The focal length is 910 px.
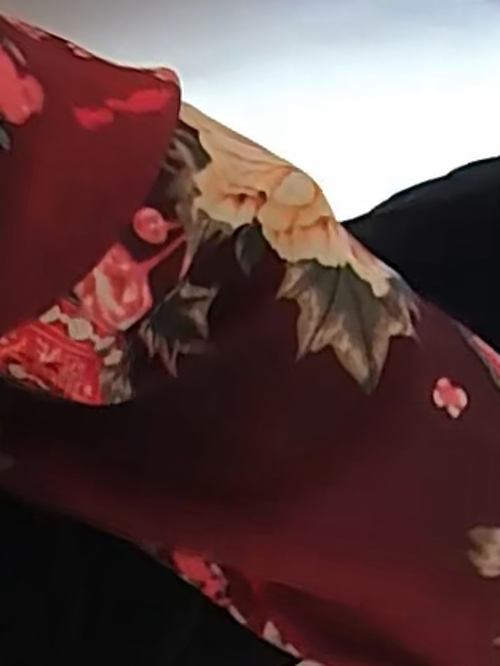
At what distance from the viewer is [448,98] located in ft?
3.04

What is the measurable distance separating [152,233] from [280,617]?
104 mm

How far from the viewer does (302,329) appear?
21.8 cm

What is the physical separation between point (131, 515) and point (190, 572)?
30 mm

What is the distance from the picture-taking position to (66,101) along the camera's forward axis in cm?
20.1

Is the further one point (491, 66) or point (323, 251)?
point (491, 66)

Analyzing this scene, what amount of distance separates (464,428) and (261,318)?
5.8 cm

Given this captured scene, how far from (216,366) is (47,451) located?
55 millimetres

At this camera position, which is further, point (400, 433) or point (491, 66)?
point (491, 66)

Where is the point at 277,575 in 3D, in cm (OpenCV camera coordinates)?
(0.7, 5.9, 22.0)

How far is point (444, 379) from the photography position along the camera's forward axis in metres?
0.23

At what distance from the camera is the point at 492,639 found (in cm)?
20.7

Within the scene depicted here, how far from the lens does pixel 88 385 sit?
0.771 ft

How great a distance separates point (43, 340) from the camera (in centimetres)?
21.2

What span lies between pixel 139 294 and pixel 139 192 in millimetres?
24

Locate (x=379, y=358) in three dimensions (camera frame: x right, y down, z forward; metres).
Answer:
(0.032, 0.006, 0.222)

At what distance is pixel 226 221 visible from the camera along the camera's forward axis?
0.22 meters

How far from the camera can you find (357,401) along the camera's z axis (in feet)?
0.73

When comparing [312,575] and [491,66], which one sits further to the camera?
[491,66]

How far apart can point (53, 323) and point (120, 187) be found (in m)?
0.04

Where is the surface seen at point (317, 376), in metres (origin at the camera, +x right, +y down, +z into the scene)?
(0.017, 0.011, 0.222)
